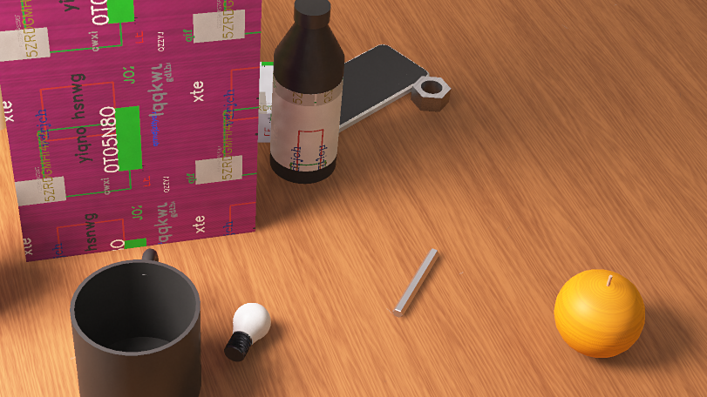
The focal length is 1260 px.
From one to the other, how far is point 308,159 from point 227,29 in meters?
0.208

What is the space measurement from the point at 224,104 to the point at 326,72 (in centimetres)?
11.1

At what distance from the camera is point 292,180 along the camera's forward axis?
1.115m

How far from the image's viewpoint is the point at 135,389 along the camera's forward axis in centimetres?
87.5

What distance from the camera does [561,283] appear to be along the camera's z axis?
105.0 centimetres

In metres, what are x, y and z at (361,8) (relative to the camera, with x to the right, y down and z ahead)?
(0.008, -0.200, 1.321)

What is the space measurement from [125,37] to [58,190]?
151mm

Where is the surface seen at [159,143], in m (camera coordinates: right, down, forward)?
(-0.149, -0.043, 0.973)

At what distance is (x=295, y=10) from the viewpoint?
3.342 feet

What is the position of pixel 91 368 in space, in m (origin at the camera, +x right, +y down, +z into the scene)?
(-0.182, 0.118, 0.874)

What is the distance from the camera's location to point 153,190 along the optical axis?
1004mm

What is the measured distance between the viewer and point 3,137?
1.132 meters

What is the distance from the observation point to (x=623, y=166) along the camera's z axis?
1.165 meters

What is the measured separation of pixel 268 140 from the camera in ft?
3.776

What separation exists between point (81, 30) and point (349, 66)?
395 millimetres

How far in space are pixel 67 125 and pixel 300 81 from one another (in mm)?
201

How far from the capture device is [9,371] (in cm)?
94.1

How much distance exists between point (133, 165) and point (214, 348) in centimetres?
15.5
